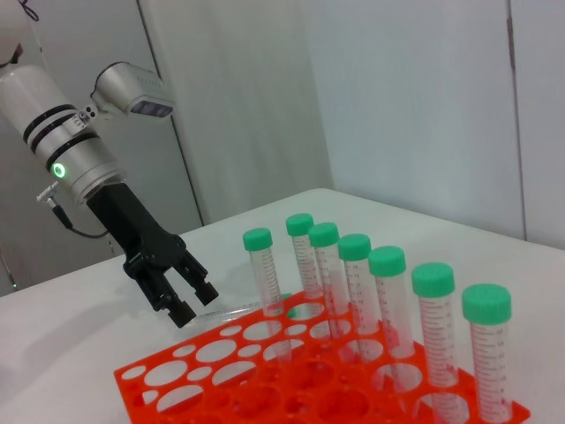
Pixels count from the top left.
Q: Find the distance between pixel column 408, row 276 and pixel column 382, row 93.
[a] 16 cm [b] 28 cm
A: b
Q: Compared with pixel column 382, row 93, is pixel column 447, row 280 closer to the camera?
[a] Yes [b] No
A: a
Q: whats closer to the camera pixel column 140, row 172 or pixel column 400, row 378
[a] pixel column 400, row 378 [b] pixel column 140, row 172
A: a
